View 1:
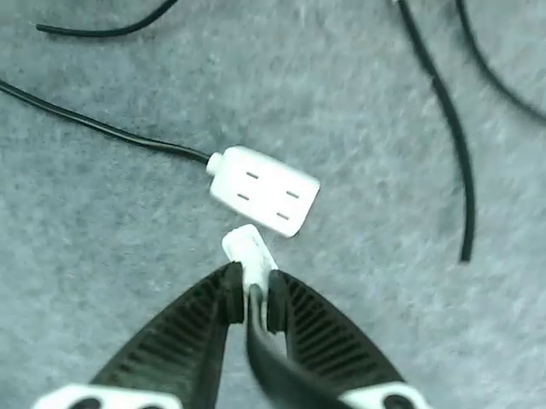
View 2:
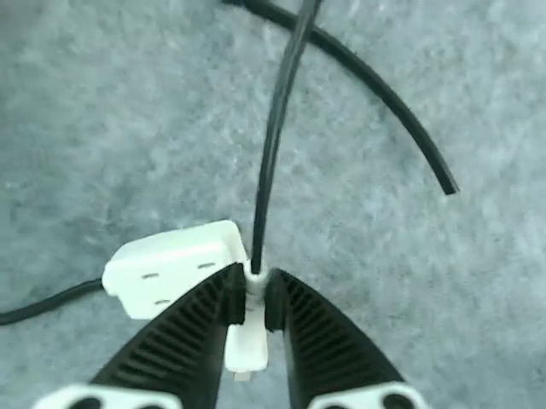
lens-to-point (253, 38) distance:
4.8in
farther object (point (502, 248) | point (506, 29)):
point (502, 248)
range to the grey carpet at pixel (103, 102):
5.2in
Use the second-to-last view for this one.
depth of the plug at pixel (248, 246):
5.9in
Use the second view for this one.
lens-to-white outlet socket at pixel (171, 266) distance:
5.4in
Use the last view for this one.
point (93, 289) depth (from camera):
6.4in
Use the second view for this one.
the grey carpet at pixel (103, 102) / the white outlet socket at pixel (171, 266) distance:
2.4in
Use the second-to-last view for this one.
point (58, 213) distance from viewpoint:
8.7in
